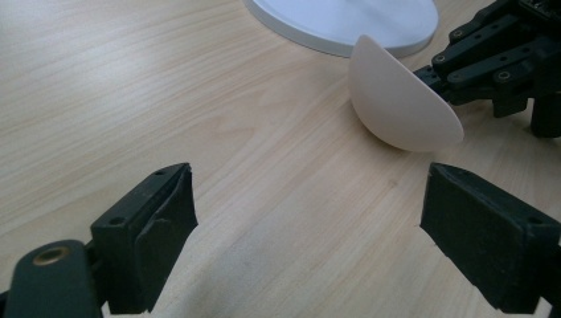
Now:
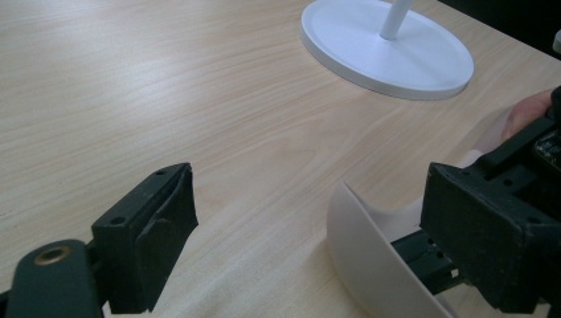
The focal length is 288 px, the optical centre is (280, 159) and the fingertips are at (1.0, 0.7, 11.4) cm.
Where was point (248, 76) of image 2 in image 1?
[176, 46]
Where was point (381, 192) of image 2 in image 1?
[332, 170]
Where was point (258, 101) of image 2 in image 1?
[187, 75]
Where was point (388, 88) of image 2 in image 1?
[342, 48]
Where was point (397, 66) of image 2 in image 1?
[351, 21]
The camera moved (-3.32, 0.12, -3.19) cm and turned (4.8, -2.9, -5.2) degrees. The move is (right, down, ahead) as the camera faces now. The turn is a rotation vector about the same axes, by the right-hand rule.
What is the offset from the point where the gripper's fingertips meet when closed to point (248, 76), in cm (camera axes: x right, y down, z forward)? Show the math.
In image 1: (176, 46)
Lens distortion: small
Without the rotation = (176, 46) rotated by (-4.8, 2.9, 5.2) degrees = (204, 67)
Disparity in x = 204 - 248 = -44 px
Pixels from centre = 204 - 280 = -76 px
Depth = (focal length * move right - pixels from centre * move ahead) / disparity = (288 * (-3.32) - (-76) * (-3.19)) / (-44) = (-956.16 - 242.44) / (-44) = -1198.6 / (-44) = 27.2 cm
Right of the camera = (x - centre x) * depth / focal length = (248 - 280) * 27.2 / 288 = -3.0 cm
Down from the camera = (y - centre y) * depth / focal length = (76 - 159) * 27.2 / 288 = -7.8 cm
From the fingertips = (right, down, depth) - fingertips = (-3.0, -7.8, 27.2) - (1.0, 0.7, 11.4) = (-4.0, -8.5, 15.8) cm
Is that point where the fingertips would close? no
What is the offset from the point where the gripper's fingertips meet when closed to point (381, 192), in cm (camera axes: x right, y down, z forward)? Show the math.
In image 1: (332, 170)
Lens distortion: small
Without the rotation = (332, 170) rotated by (-4.8, 2.9, 5.2) degrees = (345, 200)
Disparity in x = 345 - 381 = -36 px
Pixels from centre = 345 - 280 = 65 px
Depth = (focal length * move right - pixels from centre * move ahead) / disparity = (288 * (-3.32) - 65 * (-3.19)) / (-36) = (-956.16 - (-207.35)) / (-36) = -748.81 / (-36) = 20.8 cm
Right of the camera = (x - centre x) * depth / focal length = (381 - 280) * 20.8 / 288 = 7.3 cm
Down from the camera = (y - centre y) * depth / focal length = (192 - 159) * 20.8 / 288 = 2.4 cm
From the fingertips = (right, down, depth) - fingertips = (7.3, 2.4, 20.8) - (1.0, 0.7, 11.4) = (6.3, 1.7, 9.4) cm
Is that point where the fingertips would close? no
